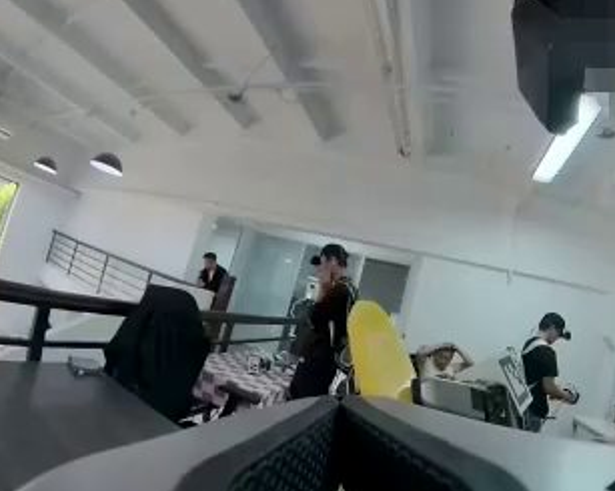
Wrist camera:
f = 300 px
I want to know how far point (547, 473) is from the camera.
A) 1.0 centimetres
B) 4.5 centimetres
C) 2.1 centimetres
B
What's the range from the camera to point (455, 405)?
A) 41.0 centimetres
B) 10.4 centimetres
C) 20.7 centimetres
C
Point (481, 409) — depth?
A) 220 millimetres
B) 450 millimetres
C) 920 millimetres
A
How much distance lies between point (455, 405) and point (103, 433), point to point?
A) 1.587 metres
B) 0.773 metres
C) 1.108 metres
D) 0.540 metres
D
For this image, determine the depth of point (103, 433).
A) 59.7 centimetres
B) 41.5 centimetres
B
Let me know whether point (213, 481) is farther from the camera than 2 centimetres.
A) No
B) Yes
B
